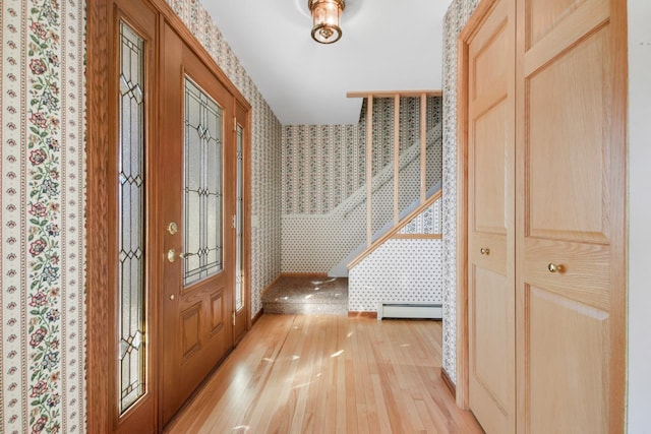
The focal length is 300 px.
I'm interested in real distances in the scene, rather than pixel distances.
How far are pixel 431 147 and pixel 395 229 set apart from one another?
7.33 ft

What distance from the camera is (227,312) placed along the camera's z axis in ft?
8.30

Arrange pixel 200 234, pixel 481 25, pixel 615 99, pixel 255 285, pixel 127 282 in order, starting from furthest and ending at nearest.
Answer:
pixel 255 285 → pixel 200 234 → pixel 481 25 → pixel 127 282 → pixel 615 99

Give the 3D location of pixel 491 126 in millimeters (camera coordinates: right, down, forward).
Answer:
(860, -468, 1556)

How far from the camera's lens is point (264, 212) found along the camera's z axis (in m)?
3.97

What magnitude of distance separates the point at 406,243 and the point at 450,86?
1836 mm

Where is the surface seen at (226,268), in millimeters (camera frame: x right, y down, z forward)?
(-835, 437, 2533)

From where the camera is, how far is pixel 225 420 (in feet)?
5.63

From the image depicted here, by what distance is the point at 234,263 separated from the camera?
2.73 meters

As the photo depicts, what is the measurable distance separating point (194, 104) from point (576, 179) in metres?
2.11

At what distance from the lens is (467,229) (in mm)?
1837

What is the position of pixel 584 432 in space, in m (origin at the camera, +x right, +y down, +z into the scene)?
(0.81, 0.68, 0.94)

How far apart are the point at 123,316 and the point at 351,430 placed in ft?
4.27

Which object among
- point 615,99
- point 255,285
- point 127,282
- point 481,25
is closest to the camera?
point 615,99

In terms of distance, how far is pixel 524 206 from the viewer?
1.24 metres

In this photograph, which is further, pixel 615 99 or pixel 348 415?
pixel 348 415

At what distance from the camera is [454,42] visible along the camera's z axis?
2.02 meters

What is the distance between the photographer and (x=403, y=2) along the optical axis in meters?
2.02

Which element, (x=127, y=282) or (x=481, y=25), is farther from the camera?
(x=481, y=25)

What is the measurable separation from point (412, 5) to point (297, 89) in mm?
1698

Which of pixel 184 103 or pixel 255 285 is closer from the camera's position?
pixel 184 103

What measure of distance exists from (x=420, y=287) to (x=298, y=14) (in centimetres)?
292

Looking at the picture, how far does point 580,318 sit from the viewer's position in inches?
37.6
